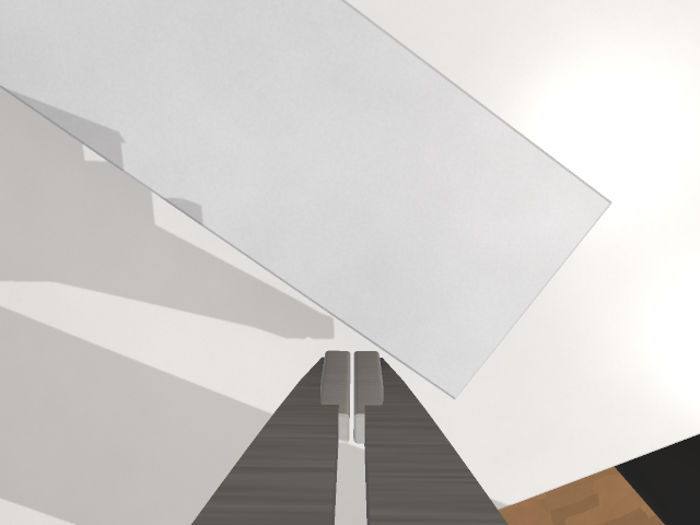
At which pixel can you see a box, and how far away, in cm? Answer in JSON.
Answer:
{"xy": [304, 155], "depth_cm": 13.1}

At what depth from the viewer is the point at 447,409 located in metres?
0.169

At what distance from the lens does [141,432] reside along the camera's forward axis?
172 mm

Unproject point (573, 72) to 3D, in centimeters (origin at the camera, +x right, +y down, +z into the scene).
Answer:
(6.6, -5.6, 15.0)

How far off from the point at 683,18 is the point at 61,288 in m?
0.205

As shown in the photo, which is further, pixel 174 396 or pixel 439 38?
pixel 174 396

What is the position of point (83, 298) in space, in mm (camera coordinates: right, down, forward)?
(-86, 12, 165)

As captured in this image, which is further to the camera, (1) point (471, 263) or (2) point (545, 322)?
(2) point (545, 322)

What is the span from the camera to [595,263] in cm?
16.0

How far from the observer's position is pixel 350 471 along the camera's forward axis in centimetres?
17.3

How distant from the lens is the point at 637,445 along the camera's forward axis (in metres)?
0.170

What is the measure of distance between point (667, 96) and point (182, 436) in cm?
18.7

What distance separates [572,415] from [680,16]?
125 millimetres

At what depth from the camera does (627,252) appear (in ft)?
0.522

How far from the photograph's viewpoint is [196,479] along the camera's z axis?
175mm

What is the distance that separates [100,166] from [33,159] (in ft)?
0.067

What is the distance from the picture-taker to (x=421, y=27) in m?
0.149
